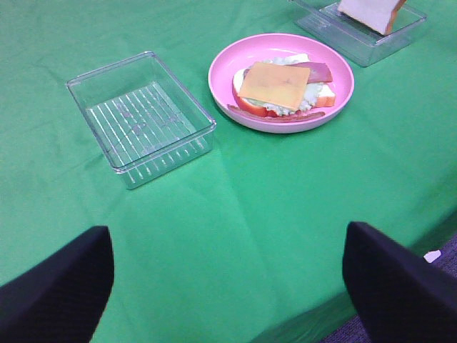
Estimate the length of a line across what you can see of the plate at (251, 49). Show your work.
Real size ≈ 20.7 cm
Edge pixels: (208, 83), (353, 83)
Size in pixels = 353 - 208 = 145 px
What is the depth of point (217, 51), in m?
0.608
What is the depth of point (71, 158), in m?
0.462
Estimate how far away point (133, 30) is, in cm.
65.7
